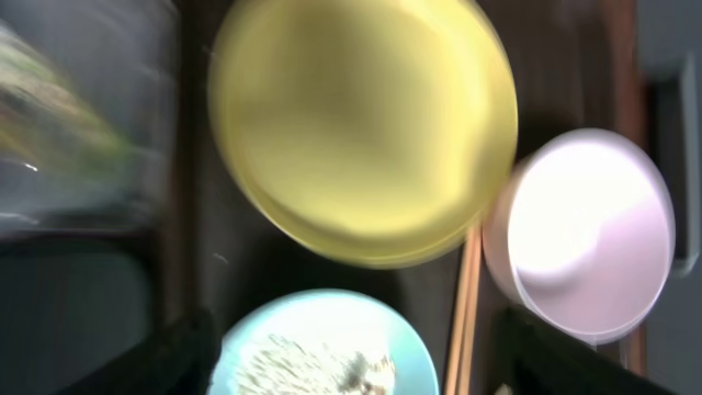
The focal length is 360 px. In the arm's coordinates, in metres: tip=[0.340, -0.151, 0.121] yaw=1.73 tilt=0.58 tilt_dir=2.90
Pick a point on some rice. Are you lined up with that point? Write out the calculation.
Rice: at (286, 367)
Where the gripper would land: (300, 267)
Offset right in the picture ≈ -0.007 m
Offset up in the picture ≈ -0.058 m
Picture right, in the arm's axes = (cos(yaw), sin(yaw)) = (cos(1.73), sin(1.73)) = (-0.159, 0.987)
Picture up, in the arm's axes = (-sin(yaw), cos(yaw)) = (-0.987, -0.159)
Move = offset right × picture right + offset up × picture up = -0.007 × (-0.159, 0.987) + (-0.058) × (-0.987, -0.159) = (0.058, 0.002) m
Target = tip + move = (0.340, -0.151) + (0.058, 0.002) = (0.398, -0.149) m
Distance to move = √(0.058² + 0.002²) = 0.058 m
Lined up (within 0.02 m)? 0.058 ≥ 0.02, so no
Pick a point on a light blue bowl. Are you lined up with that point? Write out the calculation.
Light blue bowl: at (320, 312)
Where the gripper would land: (300, 267)
Offset right in the picture ≈ 0.013 m
Offset up in the picture ≈ -0.026 m
Picture right, in the arm's axes = (cos(yaw), sin(yaw)) = (cos(1.73), sin(1.73)) = (-0.159, 0.987)
Picture up, in the arm's axes = (-sin(yaw), cos(yaw)) = (-0.987, -0.159)
Move = offset right × picture right + offset up × picture up = 0.013 × (-0.159, 0.987) + (-0.026) × (-0.987, -0.159) = (0.024, 0.017) m
Target = tip + move = (0.340, -0.151) + (0.024, 0.017) = (0.364, -0.134) m
Distance to move = √(0.024² + 0.017²) = 0.029 m
Lined up (within 0.02 m)? 0.029 ≥ 0.02, so no
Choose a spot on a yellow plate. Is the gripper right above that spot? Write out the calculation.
Yellow plate: at (364, 100)
Where the gripper would land: (300, 267)
Offset right in the picture ≈ 0.038 m
Offset up in the picture ≈ 0.105 m
Picture right, in the arm's axes = (cos(yaw), sin(yaw)) = (cos(1.73), sin(1.73)) = (-0.159, 0.987)
Picture up, in the arm's axes = (-sin(yaw), cos(yaw)) = (-0.987, -0.159)
Move = offset right × picture right + offset up × picture up = 0.038 × (-0.159, 0.987) + 0.105 × (-0.987, -0.159) = (-0.110, 0.021) m
Target = tip + move = (0.340, -0.151) + (-0.110, 0.021) = (0.230, -0.130) m
Distance to move = √((-0.110)² + 0.021²) = 0.112 m
Lined up (within 0.02 m)? 0.112 ≥ 0.02, so no
